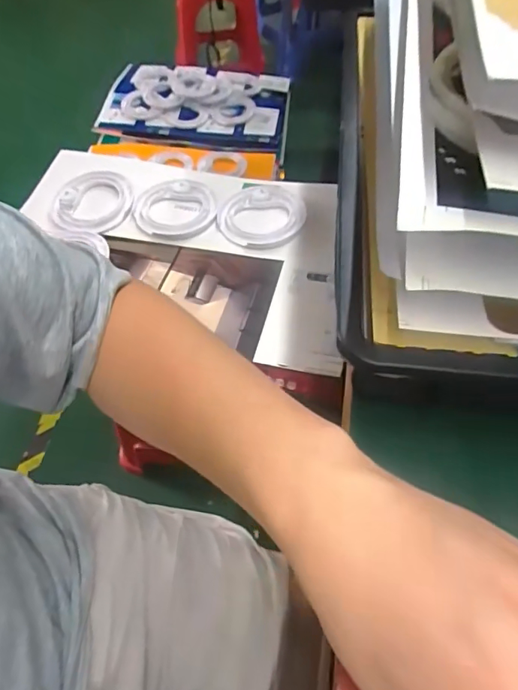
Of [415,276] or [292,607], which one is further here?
[292,607]

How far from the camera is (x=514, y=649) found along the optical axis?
15.1 centimetres

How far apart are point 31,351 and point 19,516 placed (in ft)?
0.769

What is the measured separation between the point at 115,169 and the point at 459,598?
2.676ft

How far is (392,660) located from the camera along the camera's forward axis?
0.167 metres

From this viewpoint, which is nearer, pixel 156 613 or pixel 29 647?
pixel 29 647

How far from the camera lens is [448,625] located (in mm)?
158

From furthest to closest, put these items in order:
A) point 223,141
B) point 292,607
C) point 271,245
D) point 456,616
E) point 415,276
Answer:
point 223,141, point 271,245, point 292,607, point 415,276, point 456,616

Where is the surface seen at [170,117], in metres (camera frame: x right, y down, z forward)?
(-0.259, -0.661, 1.376)

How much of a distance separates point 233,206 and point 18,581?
575 mm

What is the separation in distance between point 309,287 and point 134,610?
434 mm

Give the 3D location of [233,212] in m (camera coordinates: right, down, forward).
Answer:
(-0.042, -0.208, 0.752)

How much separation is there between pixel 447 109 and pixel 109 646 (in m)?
0.464

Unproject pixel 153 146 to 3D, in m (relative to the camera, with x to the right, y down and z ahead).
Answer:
(-0.303, -0.568, 1.358)

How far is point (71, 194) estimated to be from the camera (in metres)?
0.766

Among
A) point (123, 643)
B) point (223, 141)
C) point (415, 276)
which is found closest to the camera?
point (415, 276)

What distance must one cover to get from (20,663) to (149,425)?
0.644ft

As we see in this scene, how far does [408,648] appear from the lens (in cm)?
16.2

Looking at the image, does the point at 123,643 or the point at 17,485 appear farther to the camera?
the point at 17,485

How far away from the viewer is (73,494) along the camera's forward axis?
0.496 metres

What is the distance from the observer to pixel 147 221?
2.414 feet

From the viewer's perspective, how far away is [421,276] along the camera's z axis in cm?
27.2

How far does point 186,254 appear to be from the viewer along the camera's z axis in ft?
2.319
